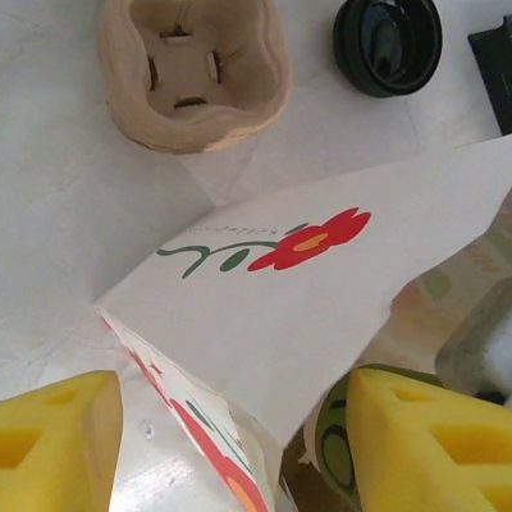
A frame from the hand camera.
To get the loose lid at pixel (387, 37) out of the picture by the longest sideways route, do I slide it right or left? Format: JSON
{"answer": "left"}
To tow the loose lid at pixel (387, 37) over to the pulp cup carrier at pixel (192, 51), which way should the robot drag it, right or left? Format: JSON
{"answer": "left"}
